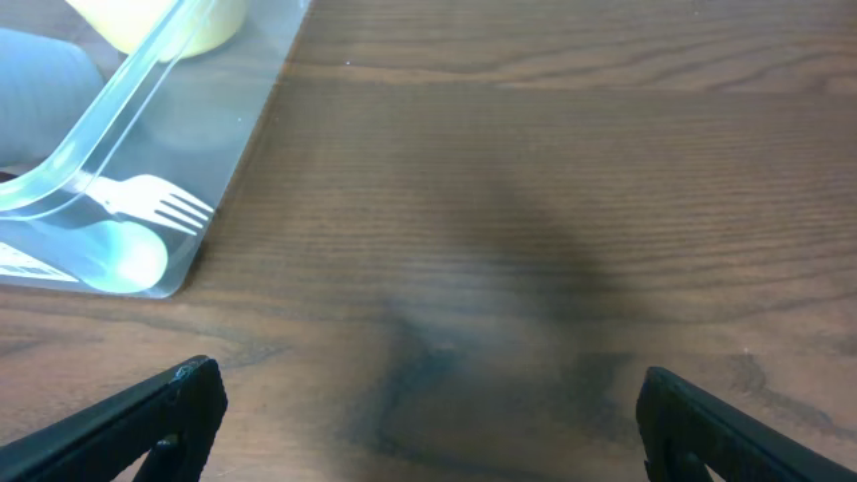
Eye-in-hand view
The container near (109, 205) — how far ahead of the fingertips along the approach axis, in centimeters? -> 8.1
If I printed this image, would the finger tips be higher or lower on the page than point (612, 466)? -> Higher
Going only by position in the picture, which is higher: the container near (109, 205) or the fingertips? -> The container near (109, 205)
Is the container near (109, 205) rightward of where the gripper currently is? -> No
